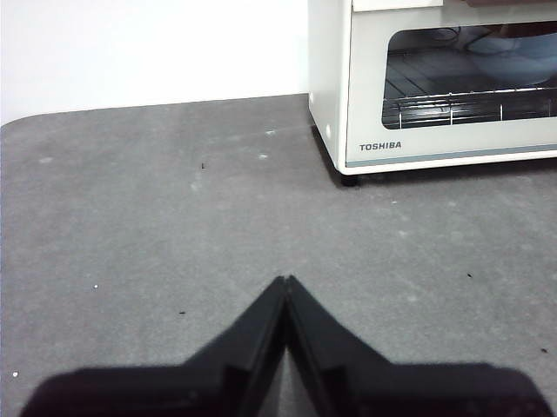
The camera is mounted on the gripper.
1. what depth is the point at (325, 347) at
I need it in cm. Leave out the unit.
8.4
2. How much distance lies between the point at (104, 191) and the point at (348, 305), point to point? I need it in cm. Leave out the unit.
30.5
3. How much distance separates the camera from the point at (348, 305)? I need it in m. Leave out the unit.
0.283
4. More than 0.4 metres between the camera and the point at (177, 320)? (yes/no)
No
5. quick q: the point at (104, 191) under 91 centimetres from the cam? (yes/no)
Yes
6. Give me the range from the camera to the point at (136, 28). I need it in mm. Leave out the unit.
626
